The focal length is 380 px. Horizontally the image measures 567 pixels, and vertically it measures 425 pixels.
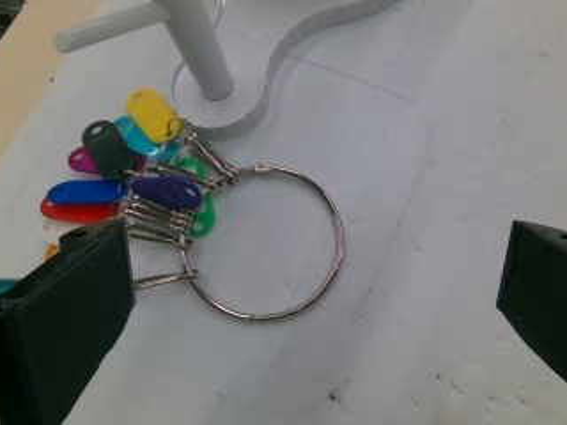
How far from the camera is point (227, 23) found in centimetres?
23.4

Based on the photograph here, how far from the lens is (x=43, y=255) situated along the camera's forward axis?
0.22 metres

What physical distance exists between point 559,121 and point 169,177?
0.21 metres

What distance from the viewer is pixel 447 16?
236 millimetres

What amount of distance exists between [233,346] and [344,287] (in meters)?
0.07

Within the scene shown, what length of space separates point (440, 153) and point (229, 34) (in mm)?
142

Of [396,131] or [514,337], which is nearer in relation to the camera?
[514,337]

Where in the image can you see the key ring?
(270, 241)

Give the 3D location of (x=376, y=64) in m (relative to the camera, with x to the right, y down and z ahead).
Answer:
(0.056, -0.089, 0.231)

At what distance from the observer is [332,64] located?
234 mm

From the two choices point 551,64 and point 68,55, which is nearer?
point 551,64

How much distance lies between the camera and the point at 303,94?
230 millimetres

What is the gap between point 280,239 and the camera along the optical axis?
0.683 ft

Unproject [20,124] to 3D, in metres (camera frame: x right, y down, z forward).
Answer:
(-0.181, -0.060, 0.258)

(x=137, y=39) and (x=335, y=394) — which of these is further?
(x=137, y=39)

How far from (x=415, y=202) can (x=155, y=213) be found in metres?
0.14

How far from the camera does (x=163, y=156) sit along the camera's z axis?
0.719 ft

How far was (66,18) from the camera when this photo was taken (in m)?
0.28
